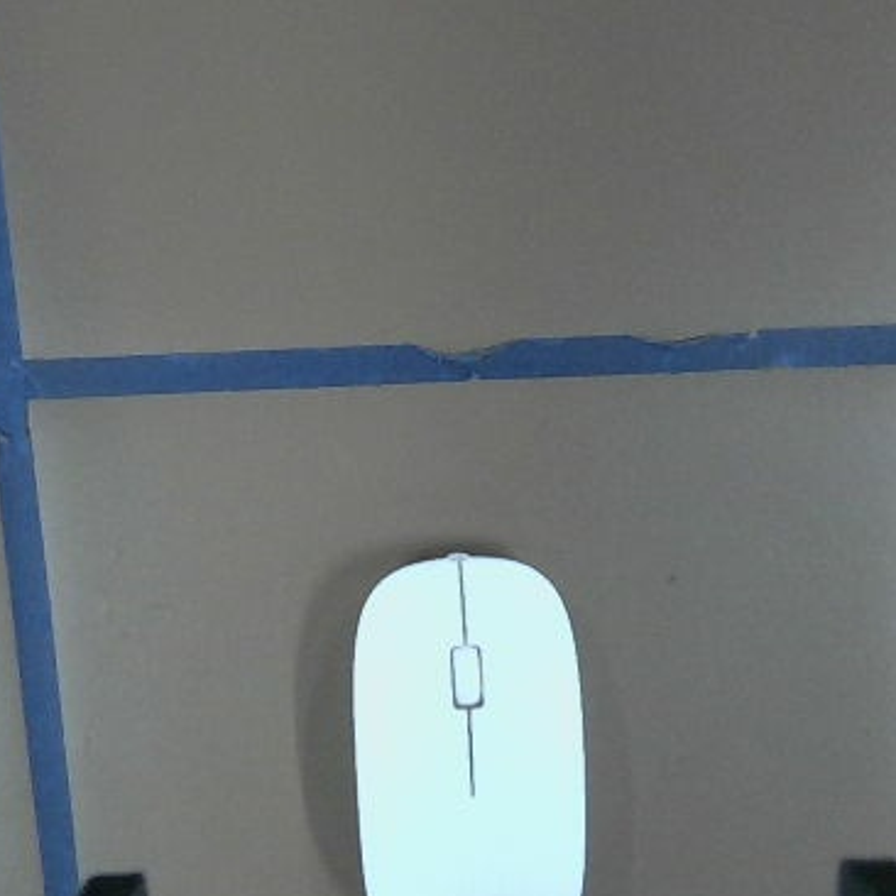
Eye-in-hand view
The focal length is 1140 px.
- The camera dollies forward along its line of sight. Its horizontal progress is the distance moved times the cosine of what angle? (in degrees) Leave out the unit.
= 78
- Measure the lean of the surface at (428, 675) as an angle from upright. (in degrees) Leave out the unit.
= 79
